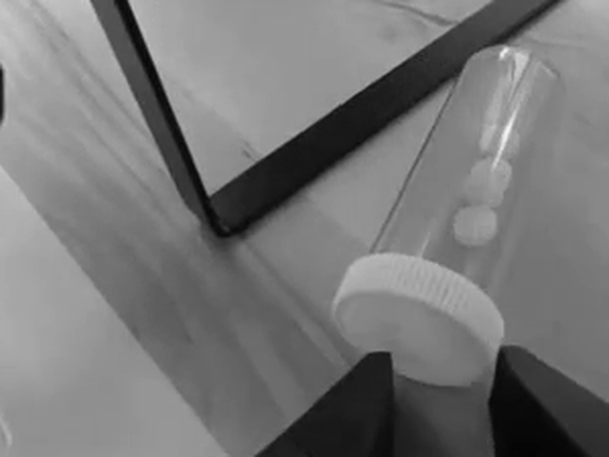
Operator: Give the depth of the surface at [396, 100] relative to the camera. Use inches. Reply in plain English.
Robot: 5.6 inches.
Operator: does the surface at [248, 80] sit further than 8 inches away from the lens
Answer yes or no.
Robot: no
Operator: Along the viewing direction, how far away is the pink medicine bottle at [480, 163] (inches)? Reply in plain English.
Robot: The camera is 4.2 inches from the pink medicine bottle at [480, 163].
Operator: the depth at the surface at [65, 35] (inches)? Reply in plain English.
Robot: Close to 6.8 inches.
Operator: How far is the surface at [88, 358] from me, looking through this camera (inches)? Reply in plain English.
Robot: 4.7 inches.
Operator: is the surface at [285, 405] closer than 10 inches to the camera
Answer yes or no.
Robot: yes
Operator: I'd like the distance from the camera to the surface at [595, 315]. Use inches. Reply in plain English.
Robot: Its depth is about 4.2 inches.
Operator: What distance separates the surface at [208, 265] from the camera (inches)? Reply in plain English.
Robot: Close to 5.0 inches.
